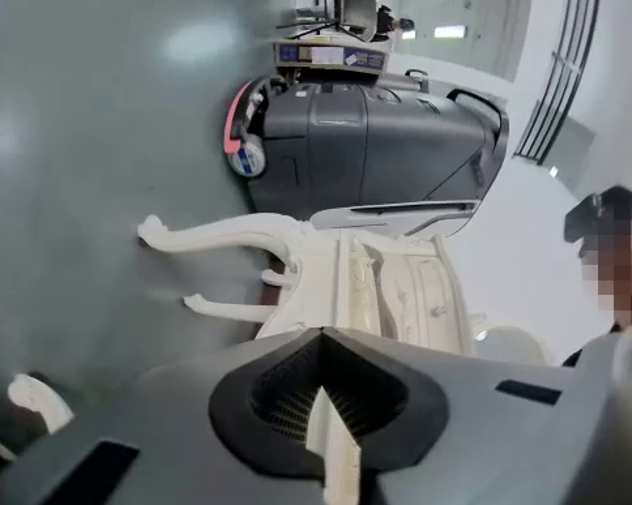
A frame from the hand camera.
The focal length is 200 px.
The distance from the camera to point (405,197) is 0.702 m.
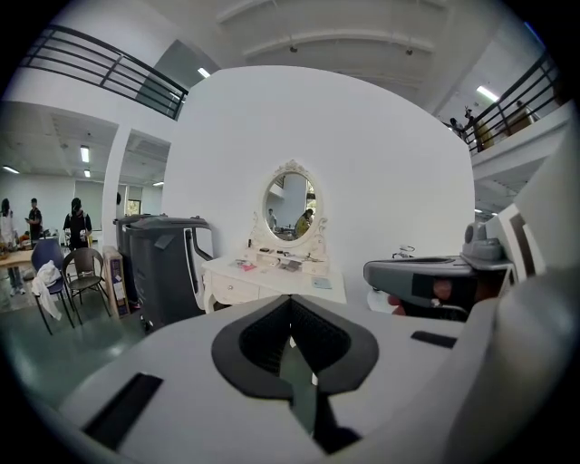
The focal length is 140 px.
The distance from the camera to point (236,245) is 1.265 m.
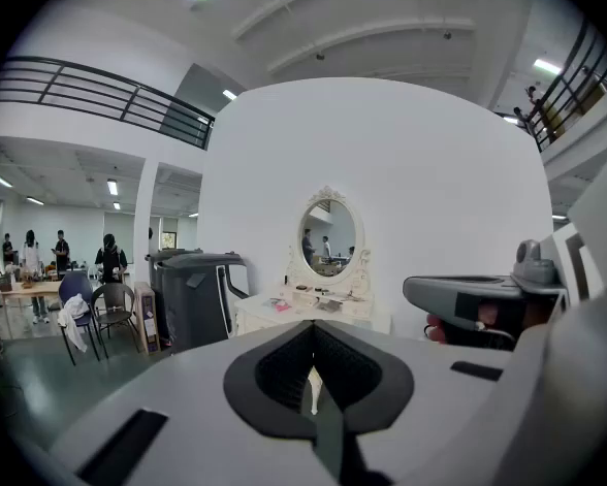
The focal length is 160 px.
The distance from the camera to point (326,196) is 1.099 m.
